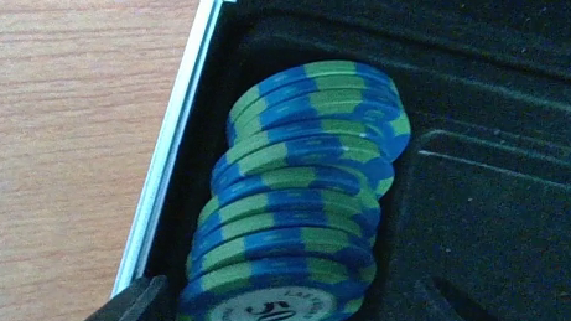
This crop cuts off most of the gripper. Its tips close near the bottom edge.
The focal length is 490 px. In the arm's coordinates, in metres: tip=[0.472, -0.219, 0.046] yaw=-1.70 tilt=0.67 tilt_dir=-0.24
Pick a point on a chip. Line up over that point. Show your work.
Chip: at (278, 299)
Going straight down, the gripper lands at: (292, 308)
Gap right in the image ≈ -0.002 m
Gap up in the image ≈ 0.002 m
Image right, in the arm's axes = (cos(yaw), sin(yaw)) = (cos(-1.70), sin(-1.70)) = (-0.129, -0.992)
Image up, in the arm's axes = (-sin(yaw), cos(yaw)) = (0.992, -0.129)
Move = gap right × image right + gap up × image up = -0.002 × (-0.129, -0.992) + 0.002 × (0.992, -0.129) = (0.002, 0.002) m
New position = tip + move = (0.472, -0.219) + (0.002, 0.002) = (0.474, -0.217) m
Distance to move = √(0.002² + 0.002²) = 0.003 m
Already lined up (within 0.02 m)? 0.003 < 0.02, so yes
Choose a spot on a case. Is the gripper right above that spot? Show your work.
Case: at (525, 301)
Going straight down, the gripper lands at: (292, 308)
Gap right in the image ≈ 0.063 m
Gap up in the image ≈ -0.002 m
Image right, in the arm's axes = (cos(yaw), sin(yaw)) = (cos(-1.70), sin(-1.70)) = (-0.129, -0.992)
Image up, in the arm's axes = (-sin(yaw), cos(yaw)) = (0.992, -0.129)
Move = gap right × image right + gap up × image up = 0.063 × (-0.129, -0.992) + (-0.002) × (0.992, -0.129) = (-0.010, -0.062) m
New position = tip + move = (0.472, -0.219) + (-0.010, -0.062) = (0.462, -0.281) m
Distance to move = √((-0.010)² + (-0.062)²) = 0.063 m
Lined up (within 0.02 m)? 0.063 ≥ 0.02, so no
